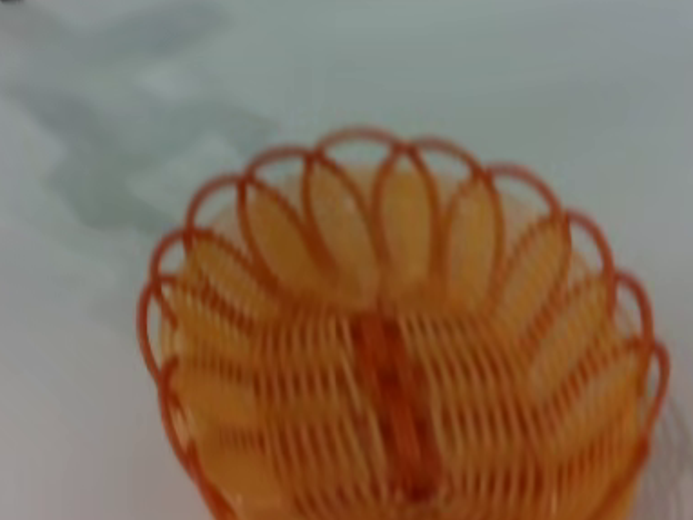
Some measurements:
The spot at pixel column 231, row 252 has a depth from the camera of 36 cm.
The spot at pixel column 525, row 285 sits 36 cm from the camera.
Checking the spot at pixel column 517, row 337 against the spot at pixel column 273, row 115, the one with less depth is the spot at pixel column 517, row 337.
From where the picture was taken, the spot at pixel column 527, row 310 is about 36 cm away.
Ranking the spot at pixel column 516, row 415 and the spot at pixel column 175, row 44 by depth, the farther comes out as the spot at pixel column 175, row 44.
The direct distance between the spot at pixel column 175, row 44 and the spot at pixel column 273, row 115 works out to 9 cm.
